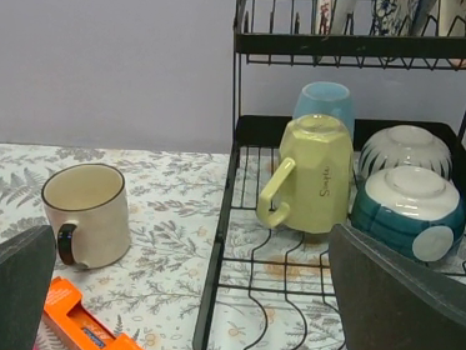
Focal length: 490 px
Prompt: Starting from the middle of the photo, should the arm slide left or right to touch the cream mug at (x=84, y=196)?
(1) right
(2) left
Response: (2)

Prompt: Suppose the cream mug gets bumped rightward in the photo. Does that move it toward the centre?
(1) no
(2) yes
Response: (2)

